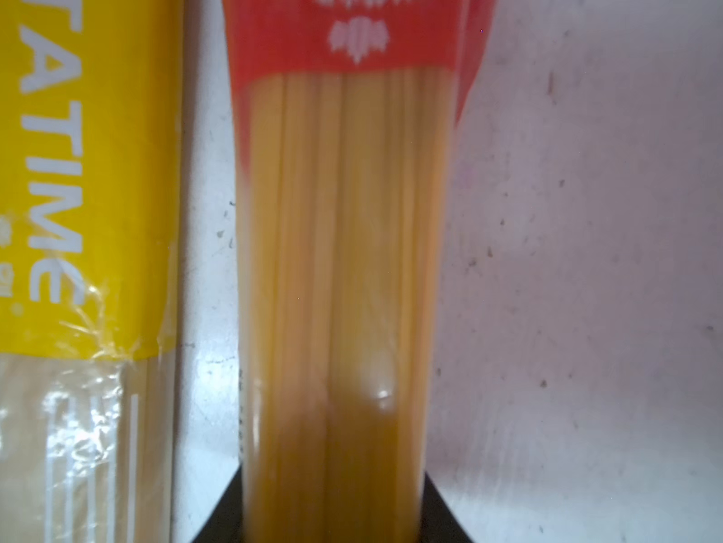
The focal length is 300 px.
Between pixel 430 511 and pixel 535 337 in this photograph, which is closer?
pixel 430 511

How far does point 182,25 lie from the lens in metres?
0.087

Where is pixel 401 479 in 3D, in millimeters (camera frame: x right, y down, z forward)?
(8, 40, 63)

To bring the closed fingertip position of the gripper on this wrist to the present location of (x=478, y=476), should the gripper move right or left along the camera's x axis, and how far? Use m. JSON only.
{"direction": "right", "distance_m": 0.054}

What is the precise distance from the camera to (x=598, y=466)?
0.114m

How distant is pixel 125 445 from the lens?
0.282ft

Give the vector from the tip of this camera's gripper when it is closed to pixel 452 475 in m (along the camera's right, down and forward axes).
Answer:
(0.045, 0.017, 0.019)

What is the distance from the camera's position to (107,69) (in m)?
0.073

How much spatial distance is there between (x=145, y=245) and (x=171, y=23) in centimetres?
6.1

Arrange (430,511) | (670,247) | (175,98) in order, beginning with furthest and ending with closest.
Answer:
(670,247) > (175,98) > (430,511)

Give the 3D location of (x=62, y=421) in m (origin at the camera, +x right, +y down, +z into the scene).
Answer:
(-0.090, 0.042, 0.080)

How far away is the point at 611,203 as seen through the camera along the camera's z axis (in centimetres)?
10.5

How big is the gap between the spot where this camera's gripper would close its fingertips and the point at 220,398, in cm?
3.8

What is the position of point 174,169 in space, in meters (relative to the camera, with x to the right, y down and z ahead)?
(-0.058, -0.030, 0.088)

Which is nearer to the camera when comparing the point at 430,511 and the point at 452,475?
the point at 430,511

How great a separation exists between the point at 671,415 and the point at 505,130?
4.00 inches

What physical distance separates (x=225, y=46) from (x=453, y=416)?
13.8 cm

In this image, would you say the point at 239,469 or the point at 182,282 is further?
the point at 182,282

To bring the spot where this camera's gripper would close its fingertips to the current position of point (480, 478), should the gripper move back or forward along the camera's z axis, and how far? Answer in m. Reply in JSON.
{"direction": "forward", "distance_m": 0.019}

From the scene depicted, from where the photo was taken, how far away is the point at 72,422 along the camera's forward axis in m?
0.081

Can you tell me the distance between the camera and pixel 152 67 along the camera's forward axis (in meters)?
0.078

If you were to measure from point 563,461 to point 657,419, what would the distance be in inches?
1.25

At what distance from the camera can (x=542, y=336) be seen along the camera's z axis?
10.9 centimetres

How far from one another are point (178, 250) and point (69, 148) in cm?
3.8

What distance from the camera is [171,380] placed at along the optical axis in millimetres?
96

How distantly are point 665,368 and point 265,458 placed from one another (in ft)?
0.417

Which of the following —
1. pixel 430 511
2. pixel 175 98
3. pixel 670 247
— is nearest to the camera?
pixel 430 511
